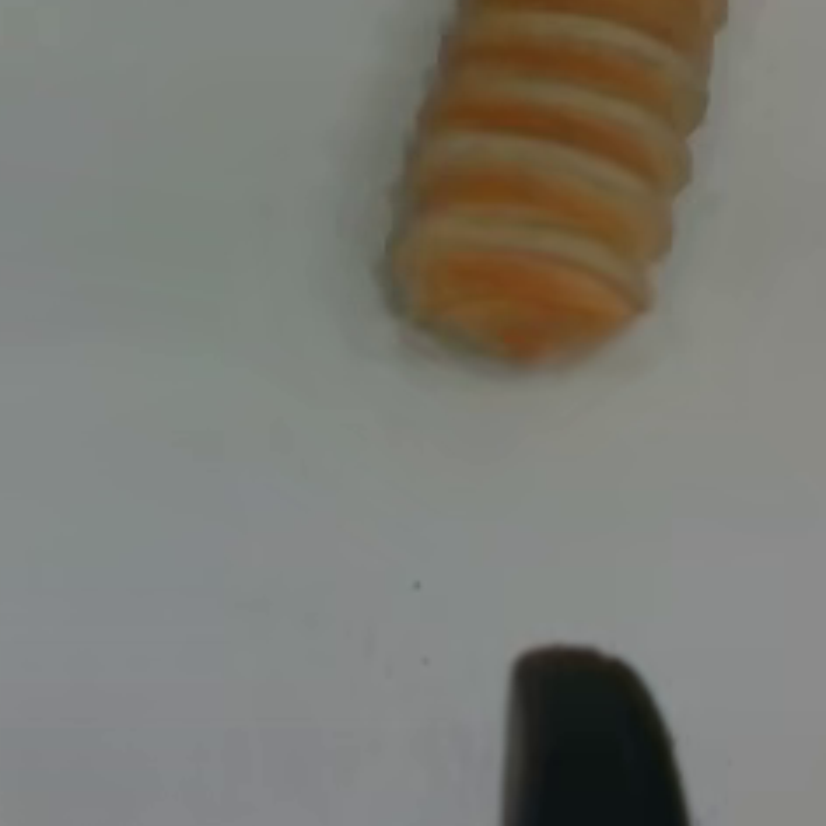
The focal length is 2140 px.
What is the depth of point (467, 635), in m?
0.485
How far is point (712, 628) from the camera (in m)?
0.489
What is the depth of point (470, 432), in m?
0.505
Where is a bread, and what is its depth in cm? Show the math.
Pixel: (547, 173)
Edge pixels: (442, 55), (693, 121)
Span in the image = √((693 − 442)² + (121 − 55)²) = 260 px
Actual span ≈ 6.2 cm
Distance from the camera = focal length × actual span / span in the image = 2140 × 6.2 / 260 = 51.0 cm
